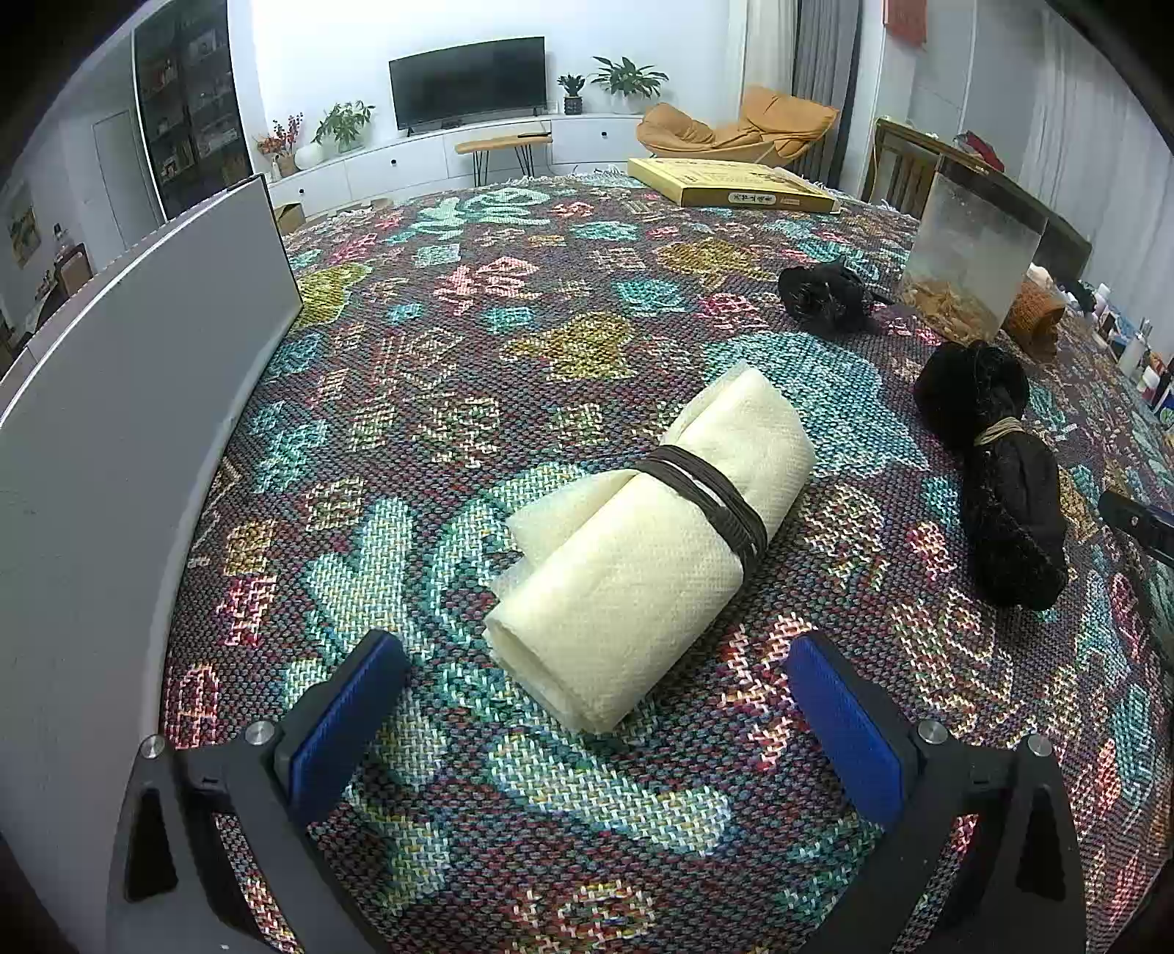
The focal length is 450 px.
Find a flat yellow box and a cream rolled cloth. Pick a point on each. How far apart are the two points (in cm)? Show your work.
Flat yellow box: pixel (734, 188), depth ≈ 30.8 cm
Cream rolled cloth: pixel (646, 544), depth ≈ 9.2 cm
Difference in the image plane ≈ 30.4 cm
Depth difference = 30.8 - 9.2 = 21.6 cm
Straight-line distance = √(difference in the image plane² + depth difference²) = √(30.4² + 21.6²) = 37.3 cm
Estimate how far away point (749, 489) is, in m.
0.11
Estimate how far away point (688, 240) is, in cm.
25.8
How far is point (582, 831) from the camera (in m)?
0.08
